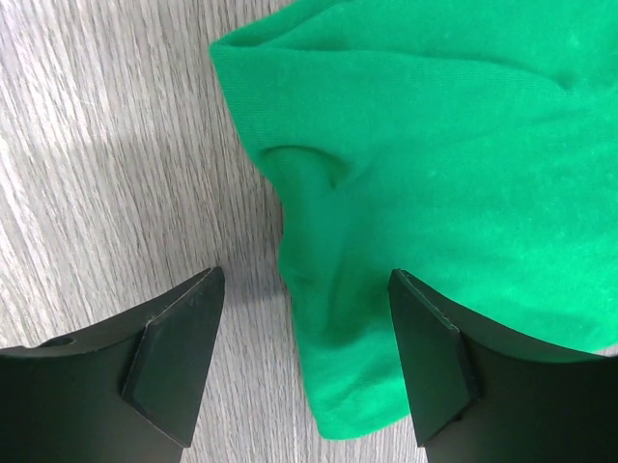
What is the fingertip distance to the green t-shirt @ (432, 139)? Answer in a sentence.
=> Measured at the fingertips, my distance to the green t-shirt @ (432, 139) is 74 millimetres.
